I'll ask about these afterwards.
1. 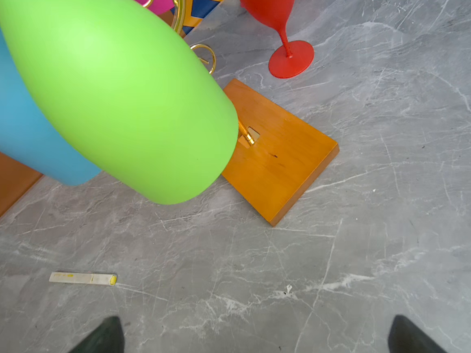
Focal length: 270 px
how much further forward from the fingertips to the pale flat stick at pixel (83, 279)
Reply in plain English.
Roughly 23.4 centimeters ahead of the tips.
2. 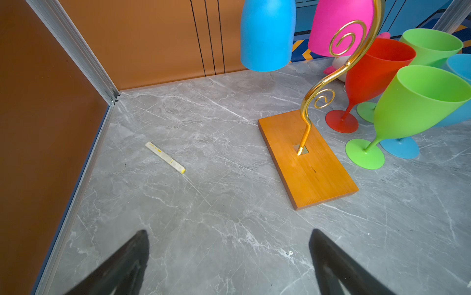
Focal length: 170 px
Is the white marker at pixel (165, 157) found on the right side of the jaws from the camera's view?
No.
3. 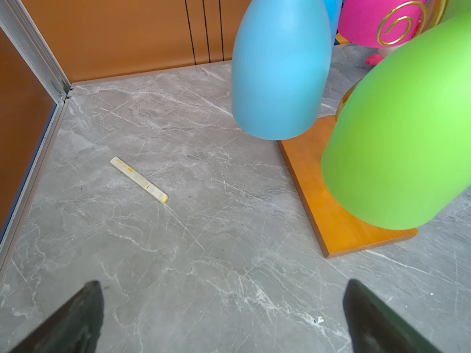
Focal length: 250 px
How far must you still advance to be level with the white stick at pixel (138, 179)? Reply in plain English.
Still 28.5 centimeters.
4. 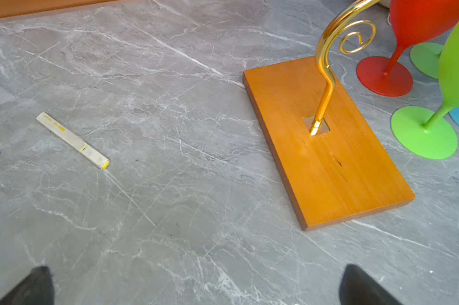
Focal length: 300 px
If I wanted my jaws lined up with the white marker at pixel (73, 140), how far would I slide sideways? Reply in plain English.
Roughly 15.8 centimeters left.
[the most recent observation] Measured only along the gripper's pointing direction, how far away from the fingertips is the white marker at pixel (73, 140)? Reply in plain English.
Roughly 27.0 centimeters ahead of the tips.
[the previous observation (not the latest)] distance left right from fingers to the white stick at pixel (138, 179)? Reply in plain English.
13.6 centimeters left, approximately.
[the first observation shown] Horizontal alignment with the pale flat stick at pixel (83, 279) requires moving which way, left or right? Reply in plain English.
I'm going with left.
